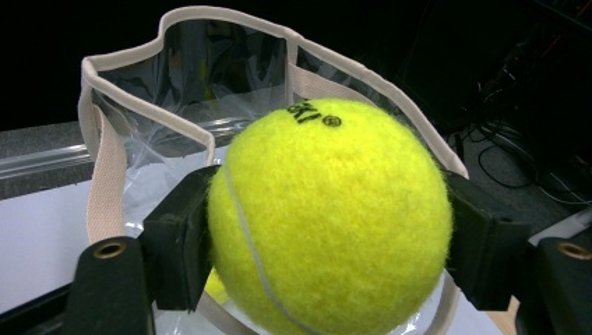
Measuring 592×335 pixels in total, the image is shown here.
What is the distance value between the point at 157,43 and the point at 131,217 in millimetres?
200

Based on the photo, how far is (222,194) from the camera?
0.07 m

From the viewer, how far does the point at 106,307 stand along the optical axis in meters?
0.05

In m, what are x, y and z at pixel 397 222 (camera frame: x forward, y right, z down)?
(0.062, 0.021, 0.011)

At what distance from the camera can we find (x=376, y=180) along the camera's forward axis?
2.45 inches

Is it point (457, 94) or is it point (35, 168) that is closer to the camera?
point (35, 168)

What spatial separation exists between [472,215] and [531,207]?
1636mm

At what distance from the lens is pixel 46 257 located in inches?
11.94

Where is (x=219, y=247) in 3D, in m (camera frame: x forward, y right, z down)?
(0.073, -0.018, 0.019)

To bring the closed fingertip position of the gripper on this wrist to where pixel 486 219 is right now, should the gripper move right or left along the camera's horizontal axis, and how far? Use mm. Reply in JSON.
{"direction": "right", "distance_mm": 36}

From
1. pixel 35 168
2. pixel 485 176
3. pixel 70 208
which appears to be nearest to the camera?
pixel 70 208

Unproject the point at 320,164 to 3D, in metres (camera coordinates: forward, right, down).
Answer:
(0.063, 0.005, -0.001)

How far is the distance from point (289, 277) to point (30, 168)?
1405mm

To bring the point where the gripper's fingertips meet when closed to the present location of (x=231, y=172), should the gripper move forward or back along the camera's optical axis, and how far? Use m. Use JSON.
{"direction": "back", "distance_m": 0.040}

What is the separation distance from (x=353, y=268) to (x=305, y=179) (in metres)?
0.02

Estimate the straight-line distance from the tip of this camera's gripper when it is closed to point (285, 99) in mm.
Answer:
227

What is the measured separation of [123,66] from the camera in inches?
8.54

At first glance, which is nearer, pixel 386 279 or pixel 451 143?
pixel 386 279

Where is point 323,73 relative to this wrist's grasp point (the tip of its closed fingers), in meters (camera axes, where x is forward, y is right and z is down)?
(0.159, 0.016, -0.091)

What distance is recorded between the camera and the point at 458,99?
1462 millimetres

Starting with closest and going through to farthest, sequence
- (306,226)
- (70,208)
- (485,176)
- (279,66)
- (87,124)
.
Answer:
(306,226), (87,124), (279,66), (70,208), (485,176)

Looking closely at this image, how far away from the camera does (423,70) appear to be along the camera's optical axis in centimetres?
138.0

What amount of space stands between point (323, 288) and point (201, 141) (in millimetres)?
148

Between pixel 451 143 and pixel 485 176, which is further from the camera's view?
pixel 451 143

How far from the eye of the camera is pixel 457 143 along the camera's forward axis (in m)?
1.55

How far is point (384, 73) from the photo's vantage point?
1.40 metres

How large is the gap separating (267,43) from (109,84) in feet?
0.47
